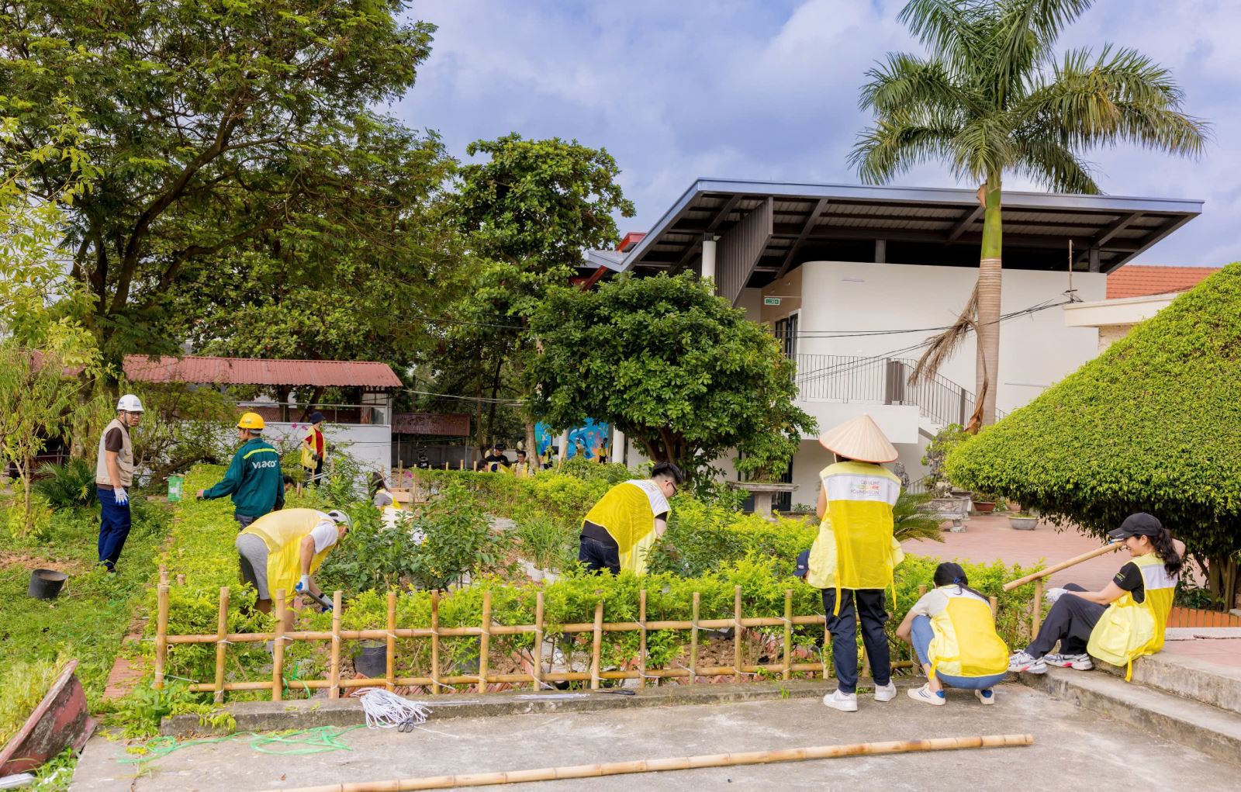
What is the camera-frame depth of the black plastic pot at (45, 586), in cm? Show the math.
Opposite edges: (29, 577), (68, 577)
True span across the line of sight: about 31.8 cm
Span in the image = 68 - 29 = 39 px
Focal length: about 1000 px
Depth = focal length * true span / span in the image = 1000 * 31.8 / 39 = 815.4 cm
